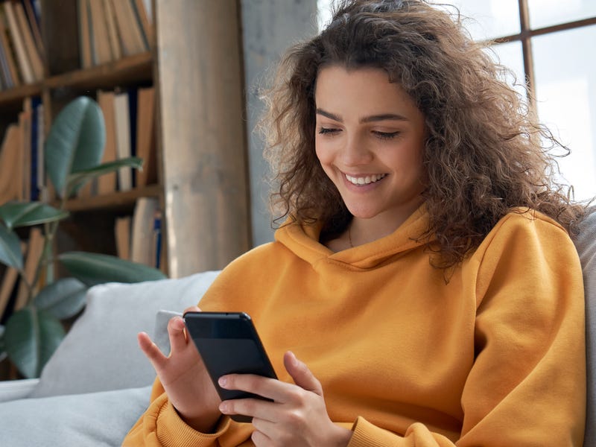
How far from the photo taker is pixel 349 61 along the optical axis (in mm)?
1134

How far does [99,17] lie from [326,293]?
1.74 metres

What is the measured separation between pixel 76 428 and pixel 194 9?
1495 mm

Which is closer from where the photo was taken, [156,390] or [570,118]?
[156,390]

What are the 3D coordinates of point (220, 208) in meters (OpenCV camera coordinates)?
(-0.24, -0.05, 2.38)

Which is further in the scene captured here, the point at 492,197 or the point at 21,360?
the point at 21,360

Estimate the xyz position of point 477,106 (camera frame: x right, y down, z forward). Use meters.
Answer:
(0.28, -0.18, 1.16)

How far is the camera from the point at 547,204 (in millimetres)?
1159

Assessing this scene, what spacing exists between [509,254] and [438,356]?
17 cm

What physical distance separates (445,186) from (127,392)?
69 cm

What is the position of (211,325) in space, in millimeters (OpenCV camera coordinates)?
(-103, 121, 898)

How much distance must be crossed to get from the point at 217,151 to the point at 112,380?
98 cm

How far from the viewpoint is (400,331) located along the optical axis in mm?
1053

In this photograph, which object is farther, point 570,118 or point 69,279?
point 69,279

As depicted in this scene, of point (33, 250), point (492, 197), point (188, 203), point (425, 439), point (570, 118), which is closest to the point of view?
point (425, 439)

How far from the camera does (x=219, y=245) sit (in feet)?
7.83

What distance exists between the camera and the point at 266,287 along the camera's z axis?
129 centimetres

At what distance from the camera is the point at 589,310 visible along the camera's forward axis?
1.00 meters

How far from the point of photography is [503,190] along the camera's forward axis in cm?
115

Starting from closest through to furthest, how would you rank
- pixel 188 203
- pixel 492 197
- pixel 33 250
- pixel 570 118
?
pixel 492 197 < pixel 570 118 < pixel 188 203 < pixel 33 250

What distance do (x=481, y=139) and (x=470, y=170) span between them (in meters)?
0.06

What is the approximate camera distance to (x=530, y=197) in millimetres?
1147

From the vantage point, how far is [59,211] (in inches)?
91.1
